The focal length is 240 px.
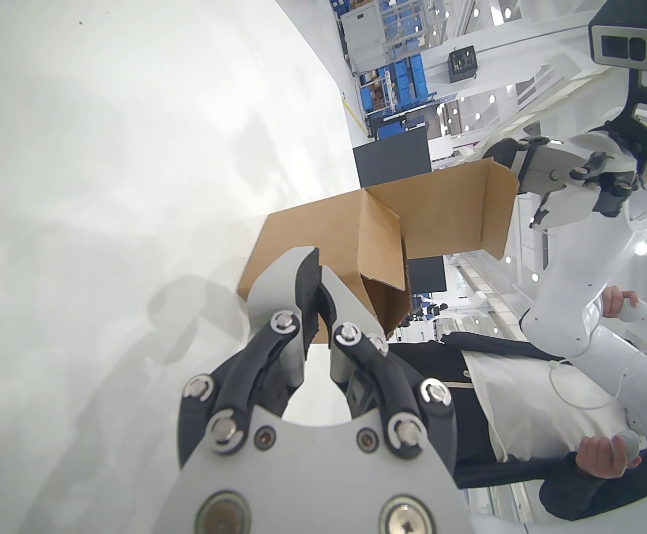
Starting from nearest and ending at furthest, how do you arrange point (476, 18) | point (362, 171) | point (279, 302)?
point (279, 302) < point (362, 171) < point (476, 18)

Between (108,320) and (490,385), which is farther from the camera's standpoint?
(490,385)

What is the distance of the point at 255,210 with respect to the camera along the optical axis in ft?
0.604

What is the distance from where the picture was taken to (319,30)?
3.228 m

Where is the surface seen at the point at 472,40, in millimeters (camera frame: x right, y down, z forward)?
(3920, -5756, 5489)

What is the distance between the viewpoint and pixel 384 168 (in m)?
1.069

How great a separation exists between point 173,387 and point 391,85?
7.926 m

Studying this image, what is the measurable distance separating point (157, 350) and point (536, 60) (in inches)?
356.06

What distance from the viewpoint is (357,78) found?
19.544ft

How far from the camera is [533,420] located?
1.828 feet

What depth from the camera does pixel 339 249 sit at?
0.146 meters

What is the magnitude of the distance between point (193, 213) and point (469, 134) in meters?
8.581

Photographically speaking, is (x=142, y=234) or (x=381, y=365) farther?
(x=142, y=234)

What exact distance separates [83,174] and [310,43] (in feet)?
12.171

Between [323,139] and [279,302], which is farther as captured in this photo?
[323,139]

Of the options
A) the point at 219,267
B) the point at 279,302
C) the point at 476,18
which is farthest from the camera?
the point at 476,18

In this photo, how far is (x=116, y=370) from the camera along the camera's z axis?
85 mm

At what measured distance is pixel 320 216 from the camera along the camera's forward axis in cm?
17.6

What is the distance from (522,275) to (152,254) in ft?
24.430

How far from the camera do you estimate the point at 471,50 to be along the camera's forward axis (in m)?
5.556

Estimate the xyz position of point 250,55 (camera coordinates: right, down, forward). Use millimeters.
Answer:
(-59, -197, 211)

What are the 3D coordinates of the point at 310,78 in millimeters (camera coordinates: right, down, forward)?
(-9, -296, 362)

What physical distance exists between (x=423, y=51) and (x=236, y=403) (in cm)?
814.1
